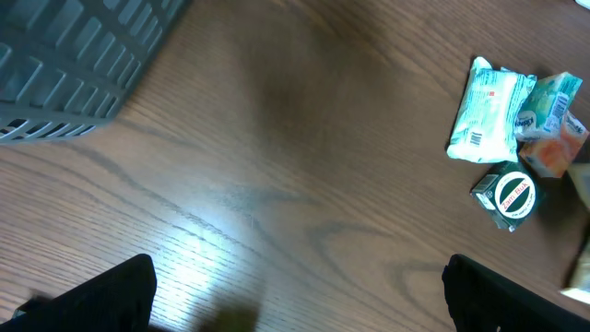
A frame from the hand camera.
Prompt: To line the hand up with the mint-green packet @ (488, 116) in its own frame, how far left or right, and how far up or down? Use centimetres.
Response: Move the gripper 21.9 centimetres right and 2.6 centimetres down.

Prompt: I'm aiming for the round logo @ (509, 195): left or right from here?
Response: Easy: right.

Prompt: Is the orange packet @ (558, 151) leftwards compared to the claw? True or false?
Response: false

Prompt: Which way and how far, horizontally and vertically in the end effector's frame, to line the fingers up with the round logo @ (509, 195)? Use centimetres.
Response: The sideways and vertical offset from the gripper's axis to the round logo @ (509, 195) is 25.2 centimetres right and 11.4 centimetres down.

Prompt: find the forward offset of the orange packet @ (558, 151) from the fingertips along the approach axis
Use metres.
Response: The orange packet @ (558, 151): 0.257 metres.

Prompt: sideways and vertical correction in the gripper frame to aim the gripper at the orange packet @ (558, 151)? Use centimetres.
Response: The alignment correction needed for the orange packet @ (558, 151) in the gripper's frame is 31.2 centimetres right and 6.8 centimetres down.

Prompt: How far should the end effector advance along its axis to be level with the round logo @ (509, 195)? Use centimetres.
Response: Close to 23.2 centimetres.

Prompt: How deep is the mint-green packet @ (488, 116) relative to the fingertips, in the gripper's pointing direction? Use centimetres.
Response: Still 26.2 centimetres.

